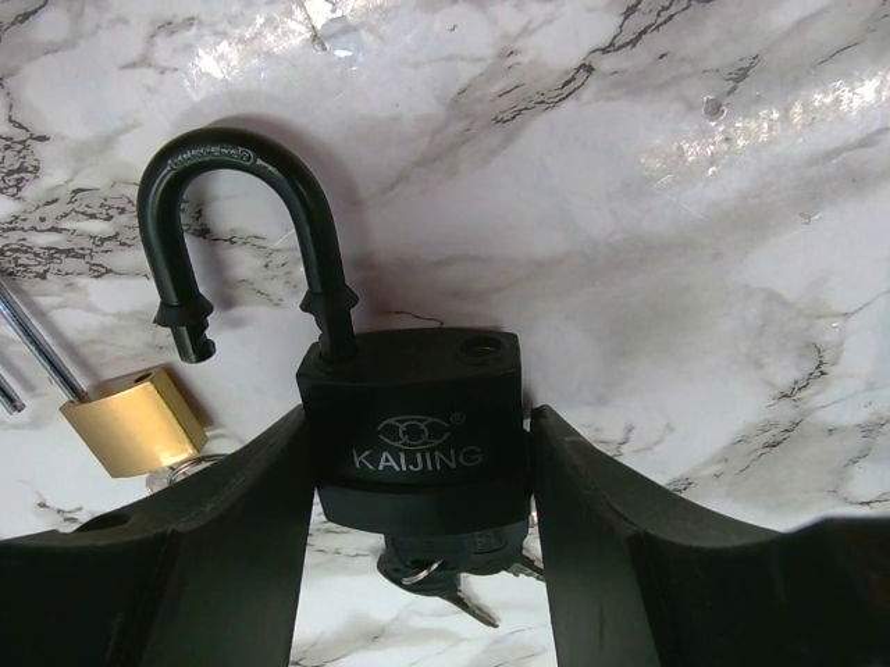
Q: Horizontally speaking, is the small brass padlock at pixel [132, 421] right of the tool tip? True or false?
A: False
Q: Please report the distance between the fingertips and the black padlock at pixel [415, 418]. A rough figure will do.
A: Estimated at 1 in.
